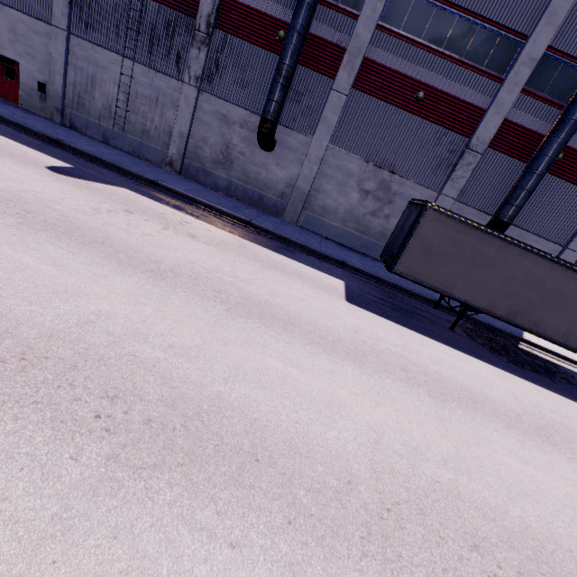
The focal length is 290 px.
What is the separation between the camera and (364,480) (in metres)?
3.95

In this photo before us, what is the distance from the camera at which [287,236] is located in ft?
46.5

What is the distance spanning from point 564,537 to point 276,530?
15.5 feet

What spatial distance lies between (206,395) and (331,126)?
16.4 metres

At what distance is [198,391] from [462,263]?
1047 centimetres

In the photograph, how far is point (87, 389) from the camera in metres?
3.60

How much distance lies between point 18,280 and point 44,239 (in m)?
1.87

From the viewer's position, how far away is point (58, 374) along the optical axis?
3.62 meters

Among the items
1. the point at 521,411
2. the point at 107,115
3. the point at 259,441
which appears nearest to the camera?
the point at 259,441

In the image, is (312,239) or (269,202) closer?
(312,239)

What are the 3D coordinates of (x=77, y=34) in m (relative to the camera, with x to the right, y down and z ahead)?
(-12.05, -14.46, 16.44)

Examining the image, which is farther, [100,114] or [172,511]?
[100,114]

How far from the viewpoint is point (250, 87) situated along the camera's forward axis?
16.2m

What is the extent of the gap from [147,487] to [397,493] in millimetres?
3206

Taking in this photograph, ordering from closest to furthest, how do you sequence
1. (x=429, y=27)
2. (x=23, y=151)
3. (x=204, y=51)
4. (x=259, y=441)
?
1. (x=259, y=441)
2. (x=23, y=151)
3. (x=429, y=27)
4. (x=204, y=51)

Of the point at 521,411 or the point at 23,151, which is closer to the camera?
the point at 521,411

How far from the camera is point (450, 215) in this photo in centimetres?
1028

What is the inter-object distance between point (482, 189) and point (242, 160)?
14081 mm

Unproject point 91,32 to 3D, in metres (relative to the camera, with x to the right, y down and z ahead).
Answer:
(-11.15, -14.47, 16.33)

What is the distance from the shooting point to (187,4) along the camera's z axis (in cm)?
1531

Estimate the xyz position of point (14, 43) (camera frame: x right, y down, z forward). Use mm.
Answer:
(-16138, -14437, 17016)

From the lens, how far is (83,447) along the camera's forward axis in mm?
3010

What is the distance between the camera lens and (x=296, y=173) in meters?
17.5
